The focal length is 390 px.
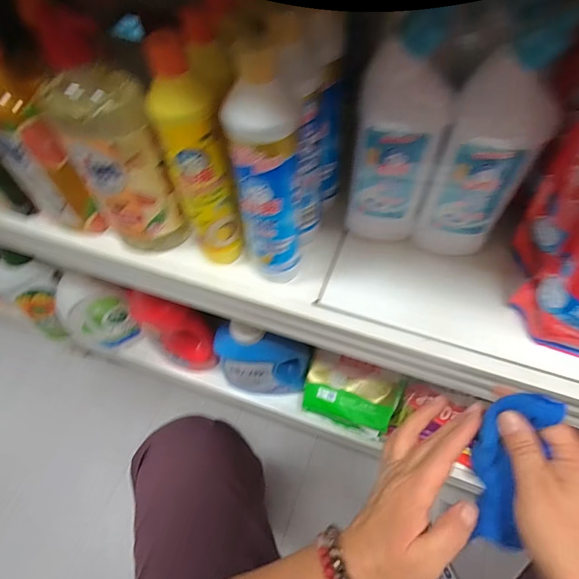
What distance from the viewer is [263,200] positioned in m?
0.341

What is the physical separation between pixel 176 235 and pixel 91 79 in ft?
0.583

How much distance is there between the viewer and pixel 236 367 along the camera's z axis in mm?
726

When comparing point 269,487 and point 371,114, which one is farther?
point 269,487

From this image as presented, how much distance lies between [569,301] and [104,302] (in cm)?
72.8

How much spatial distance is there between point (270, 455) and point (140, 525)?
515 millimetres

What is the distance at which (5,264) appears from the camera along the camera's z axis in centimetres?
72.1

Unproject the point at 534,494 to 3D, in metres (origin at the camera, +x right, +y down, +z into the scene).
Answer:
(0.170, 0.142, 0.269)

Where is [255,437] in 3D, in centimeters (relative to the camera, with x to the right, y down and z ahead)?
(-8.2, 35.6, 93.3)

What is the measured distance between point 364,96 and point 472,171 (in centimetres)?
12.1

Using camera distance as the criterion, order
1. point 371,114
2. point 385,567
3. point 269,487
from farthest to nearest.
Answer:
1. point 269,487
2. point 371,114
3. point 385,567

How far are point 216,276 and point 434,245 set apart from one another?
264 millimetres

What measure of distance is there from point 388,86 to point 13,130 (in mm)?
353

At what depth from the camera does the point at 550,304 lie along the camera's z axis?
0.359 meters

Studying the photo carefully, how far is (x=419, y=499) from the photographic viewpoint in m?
0.290

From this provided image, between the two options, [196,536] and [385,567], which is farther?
[196,536]

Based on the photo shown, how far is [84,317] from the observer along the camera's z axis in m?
0.747

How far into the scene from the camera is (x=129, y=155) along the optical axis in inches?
14.29

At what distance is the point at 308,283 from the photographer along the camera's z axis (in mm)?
449

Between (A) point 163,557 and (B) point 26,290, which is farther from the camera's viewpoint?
(B) point 26,290

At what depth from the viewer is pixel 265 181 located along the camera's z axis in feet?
1.061

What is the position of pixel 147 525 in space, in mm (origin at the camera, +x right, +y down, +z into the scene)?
(-154, 256, 422)

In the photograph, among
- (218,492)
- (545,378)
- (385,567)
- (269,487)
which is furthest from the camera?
(269,487)
